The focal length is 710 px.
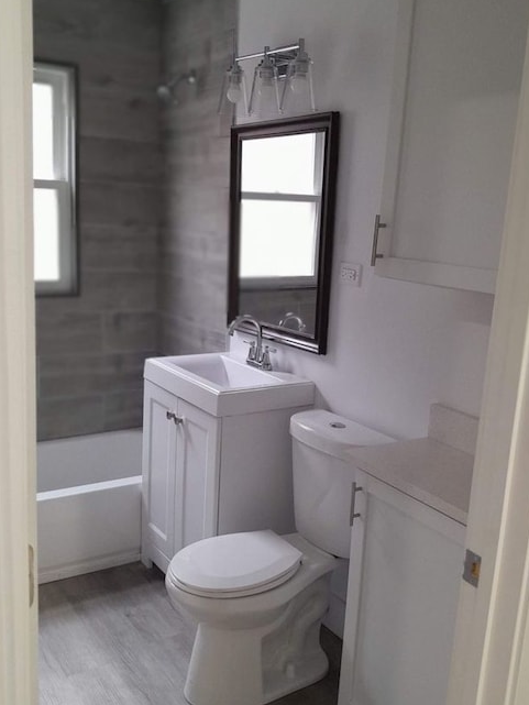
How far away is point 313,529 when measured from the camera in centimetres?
238

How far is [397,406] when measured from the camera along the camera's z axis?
7.65 feet

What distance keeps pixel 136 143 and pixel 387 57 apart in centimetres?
181

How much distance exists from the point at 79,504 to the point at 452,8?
88.4 inches

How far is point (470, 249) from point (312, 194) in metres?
1.09

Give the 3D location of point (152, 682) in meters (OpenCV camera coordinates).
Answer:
(-0.36, 1.07, 2.31)

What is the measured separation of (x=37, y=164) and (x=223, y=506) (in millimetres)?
2054

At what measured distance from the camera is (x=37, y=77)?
344 centimetres

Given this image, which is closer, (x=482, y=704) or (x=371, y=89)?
(x=482, y=704)

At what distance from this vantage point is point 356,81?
2.40 m

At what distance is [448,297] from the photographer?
6.94 feet

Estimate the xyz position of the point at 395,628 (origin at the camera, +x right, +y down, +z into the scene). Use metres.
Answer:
(0.35, 0.73, 1.87)

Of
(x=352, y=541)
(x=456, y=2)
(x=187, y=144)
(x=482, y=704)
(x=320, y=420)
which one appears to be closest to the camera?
(x=482, y=704)

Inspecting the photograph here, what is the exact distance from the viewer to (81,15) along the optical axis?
136 inches

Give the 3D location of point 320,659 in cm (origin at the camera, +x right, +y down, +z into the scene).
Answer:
(19, 104, 240)

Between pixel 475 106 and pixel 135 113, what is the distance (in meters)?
2.48

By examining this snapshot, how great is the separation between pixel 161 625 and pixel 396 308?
1450mm

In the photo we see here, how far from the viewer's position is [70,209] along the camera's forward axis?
3.63 meters

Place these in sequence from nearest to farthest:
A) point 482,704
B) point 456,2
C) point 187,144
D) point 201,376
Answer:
point 482,704 < point 456,2 < point 201,376 < point 187,144

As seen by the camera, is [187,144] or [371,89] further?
[187,144]

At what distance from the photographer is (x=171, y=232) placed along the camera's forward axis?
3745mm

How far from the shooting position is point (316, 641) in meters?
2.41

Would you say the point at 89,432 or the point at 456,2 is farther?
the point at 89,432
